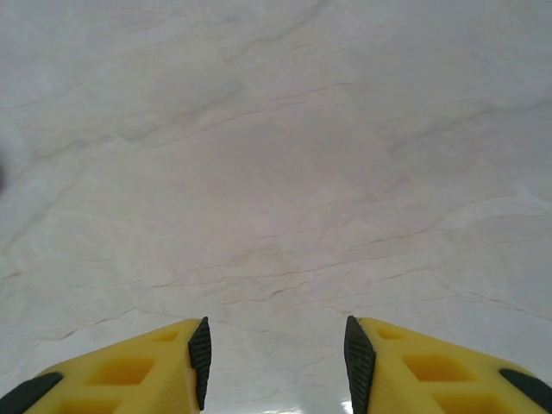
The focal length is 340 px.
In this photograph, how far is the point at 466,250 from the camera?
24.0cm

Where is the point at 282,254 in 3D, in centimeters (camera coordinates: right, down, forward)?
(0.7, 3.2, 23.5)

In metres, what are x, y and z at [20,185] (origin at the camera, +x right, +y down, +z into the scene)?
(-0.175, -0.016, 0.233)

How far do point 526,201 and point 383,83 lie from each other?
0.136m

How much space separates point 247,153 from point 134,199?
0.084m

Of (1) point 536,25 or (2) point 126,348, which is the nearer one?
(2) point 126,348

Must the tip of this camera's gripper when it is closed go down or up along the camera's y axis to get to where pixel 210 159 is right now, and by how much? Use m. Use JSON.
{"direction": "up", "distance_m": 0.069}

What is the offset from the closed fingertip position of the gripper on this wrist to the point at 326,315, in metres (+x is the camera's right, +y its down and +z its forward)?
(0.036, 0.038, 0.138)

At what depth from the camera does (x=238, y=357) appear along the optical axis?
0.225 metres

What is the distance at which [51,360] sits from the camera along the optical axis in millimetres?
220

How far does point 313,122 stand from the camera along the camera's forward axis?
247 mm

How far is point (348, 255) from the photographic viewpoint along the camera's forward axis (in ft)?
0.775

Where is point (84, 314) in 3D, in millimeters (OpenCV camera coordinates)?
(-125, 71, 224)

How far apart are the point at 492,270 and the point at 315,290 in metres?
0.129

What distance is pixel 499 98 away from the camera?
255 mm

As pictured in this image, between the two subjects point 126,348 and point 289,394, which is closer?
point 126,348

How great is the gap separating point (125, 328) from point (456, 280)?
230 millimetres

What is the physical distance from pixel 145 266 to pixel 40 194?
0.089 metres

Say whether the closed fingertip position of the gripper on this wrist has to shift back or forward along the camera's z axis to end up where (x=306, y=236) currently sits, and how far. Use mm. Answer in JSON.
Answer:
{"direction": "forward", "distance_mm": 144}

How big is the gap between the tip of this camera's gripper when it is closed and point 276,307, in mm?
141

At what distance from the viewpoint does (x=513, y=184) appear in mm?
248

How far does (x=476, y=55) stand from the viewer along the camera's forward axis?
10.17 inches

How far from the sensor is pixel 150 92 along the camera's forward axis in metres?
0.244

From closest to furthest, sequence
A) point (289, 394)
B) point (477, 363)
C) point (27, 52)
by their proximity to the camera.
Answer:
1. point (477, 363)
2. point (289, 394)
3. point (27, 52)

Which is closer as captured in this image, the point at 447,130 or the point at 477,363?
the point at 477,363

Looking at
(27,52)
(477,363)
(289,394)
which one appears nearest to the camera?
(477,363)

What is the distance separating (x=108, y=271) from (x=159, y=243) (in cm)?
3.9
